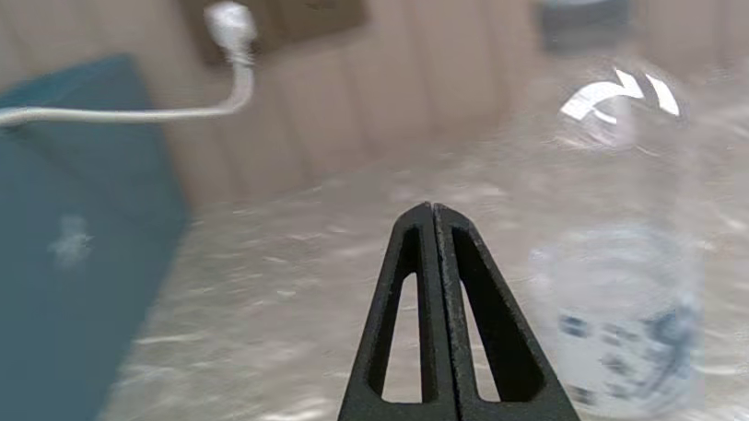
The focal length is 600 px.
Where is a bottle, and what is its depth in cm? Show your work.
Pixel: (615, 265)
Edge pixels: (536, 215), (690, 207)
Apparent size = sqrt((690 - 536)^2 + (215 - 207)^2) = 154 px
Real size ≈ 5.7 cm
Depth = focal length * real size / apparent size = 600 * 5.7 / 154 = 22.2 cm
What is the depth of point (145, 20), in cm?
56.8
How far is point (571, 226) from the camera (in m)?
0.210
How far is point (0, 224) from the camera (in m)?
0.347
